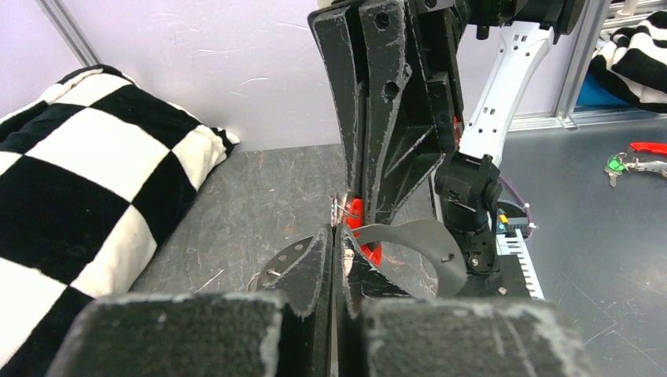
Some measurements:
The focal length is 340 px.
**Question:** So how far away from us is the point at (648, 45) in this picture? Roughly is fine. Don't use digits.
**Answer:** Sixty-four centimetres

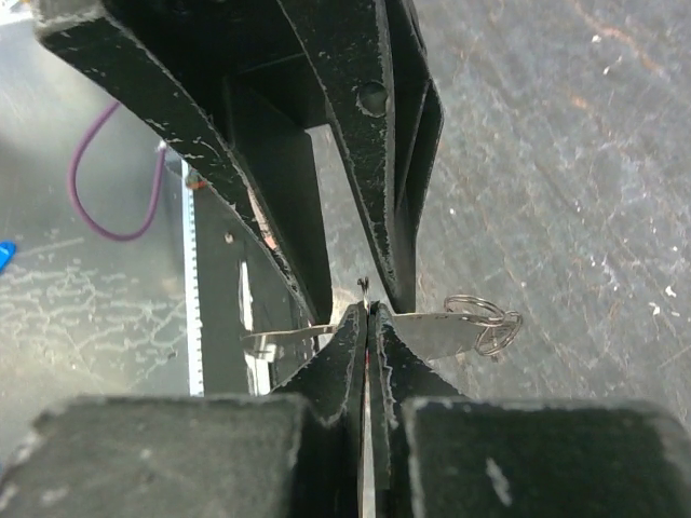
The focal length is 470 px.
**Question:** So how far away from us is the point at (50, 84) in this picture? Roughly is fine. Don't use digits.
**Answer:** Sixty-two centimetres

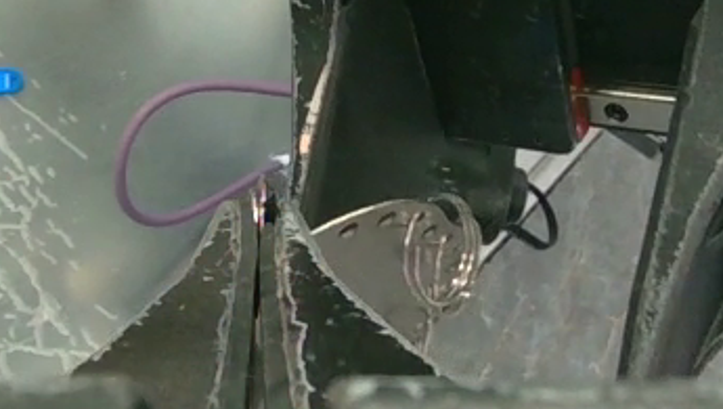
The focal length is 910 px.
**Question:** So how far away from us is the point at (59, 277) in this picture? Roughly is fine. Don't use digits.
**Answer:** Fifty-five centimetres

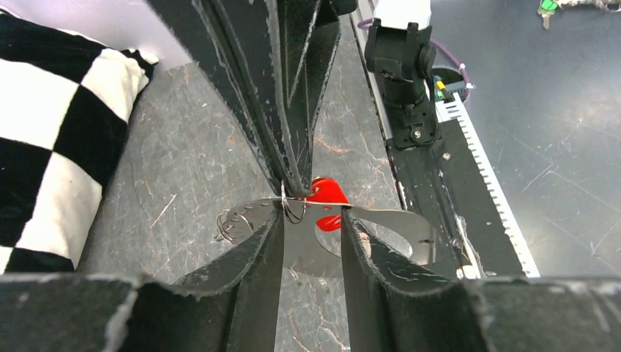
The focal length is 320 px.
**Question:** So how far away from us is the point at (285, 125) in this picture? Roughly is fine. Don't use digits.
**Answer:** Eleven centimetres

